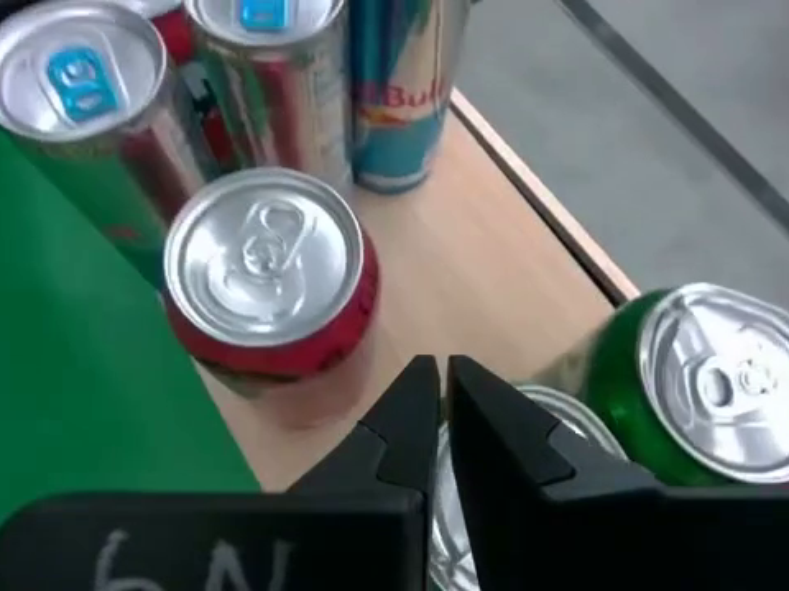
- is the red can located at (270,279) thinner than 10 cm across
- Yes.
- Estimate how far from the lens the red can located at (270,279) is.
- Around 14.3 cm.
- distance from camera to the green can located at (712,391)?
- Around 14.2 cm.
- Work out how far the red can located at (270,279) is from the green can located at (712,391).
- Around 12.2 cm.
